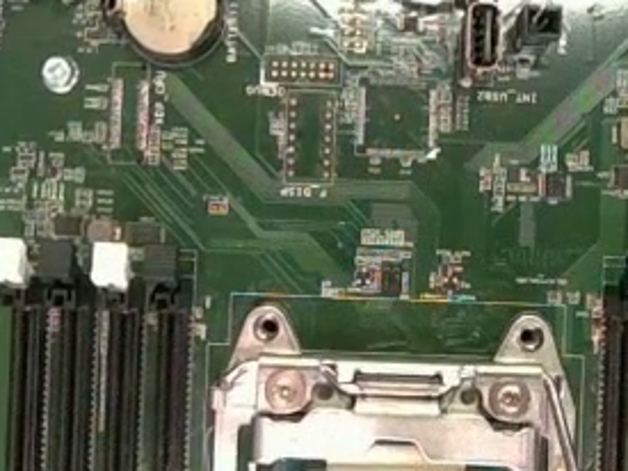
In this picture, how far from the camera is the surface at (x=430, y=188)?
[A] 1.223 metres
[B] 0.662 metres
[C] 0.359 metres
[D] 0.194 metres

[D] 0.194 metres

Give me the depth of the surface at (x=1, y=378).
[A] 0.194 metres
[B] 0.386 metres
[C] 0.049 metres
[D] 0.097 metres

[A] 0.194 metres

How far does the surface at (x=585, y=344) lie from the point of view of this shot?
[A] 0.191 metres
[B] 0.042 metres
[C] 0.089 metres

[A] 0.191 metres

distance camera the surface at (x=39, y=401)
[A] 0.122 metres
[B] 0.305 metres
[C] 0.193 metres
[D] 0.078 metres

[C] 0.193 metres

